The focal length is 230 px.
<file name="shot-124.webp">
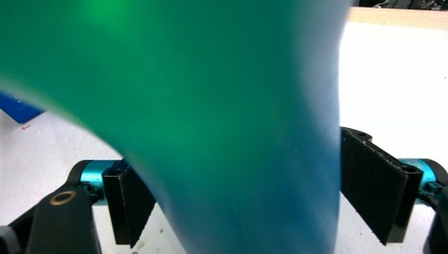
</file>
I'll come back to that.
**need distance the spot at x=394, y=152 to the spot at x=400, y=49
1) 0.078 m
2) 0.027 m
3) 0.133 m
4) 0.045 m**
3

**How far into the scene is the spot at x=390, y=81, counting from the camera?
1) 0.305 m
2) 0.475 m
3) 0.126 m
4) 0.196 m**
4

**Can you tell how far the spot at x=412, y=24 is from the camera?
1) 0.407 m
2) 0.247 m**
2

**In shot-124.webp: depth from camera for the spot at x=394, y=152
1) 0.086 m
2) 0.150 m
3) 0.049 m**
2

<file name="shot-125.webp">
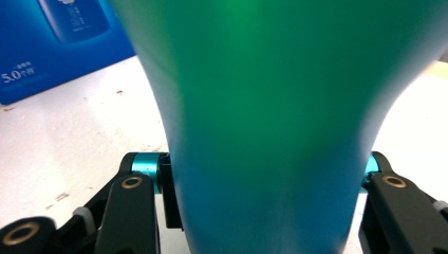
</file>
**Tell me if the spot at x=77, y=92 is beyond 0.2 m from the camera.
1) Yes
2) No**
1

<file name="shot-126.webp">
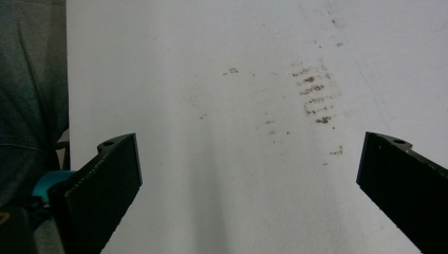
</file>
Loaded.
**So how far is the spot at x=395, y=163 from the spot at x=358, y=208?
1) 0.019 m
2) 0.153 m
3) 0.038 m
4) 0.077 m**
2

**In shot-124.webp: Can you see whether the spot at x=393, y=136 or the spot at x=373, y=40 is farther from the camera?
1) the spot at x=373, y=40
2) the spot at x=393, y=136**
1

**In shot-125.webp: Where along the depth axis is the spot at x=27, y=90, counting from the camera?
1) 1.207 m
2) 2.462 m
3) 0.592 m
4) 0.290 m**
4

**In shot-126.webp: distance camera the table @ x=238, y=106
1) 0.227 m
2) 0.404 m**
1

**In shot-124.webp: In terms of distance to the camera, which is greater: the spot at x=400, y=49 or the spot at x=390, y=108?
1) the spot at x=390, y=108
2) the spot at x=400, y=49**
2

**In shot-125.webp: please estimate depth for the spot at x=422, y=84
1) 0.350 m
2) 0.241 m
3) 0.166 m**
2

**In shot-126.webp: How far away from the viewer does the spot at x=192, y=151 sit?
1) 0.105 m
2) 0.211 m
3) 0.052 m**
2

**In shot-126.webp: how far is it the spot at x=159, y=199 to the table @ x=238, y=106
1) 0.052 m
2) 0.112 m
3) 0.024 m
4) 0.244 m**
2

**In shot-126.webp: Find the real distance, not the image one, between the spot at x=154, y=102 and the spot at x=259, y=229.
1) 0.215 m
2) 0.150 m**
2

